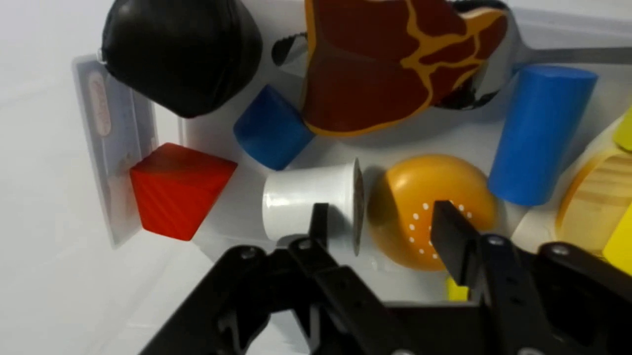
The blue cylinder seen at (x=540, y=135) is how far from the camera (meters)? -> 0.155
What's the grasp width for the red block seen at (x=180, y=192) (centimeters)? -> 4.0
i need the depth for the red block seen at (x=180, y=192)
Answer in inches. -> 6.6
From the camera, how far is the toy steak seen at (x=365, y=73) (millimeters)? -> 158
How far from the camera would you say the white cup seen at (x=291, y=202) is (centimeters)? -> 16.9
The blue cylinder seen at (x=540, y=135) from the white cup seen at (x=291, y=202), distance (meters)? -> 0.112
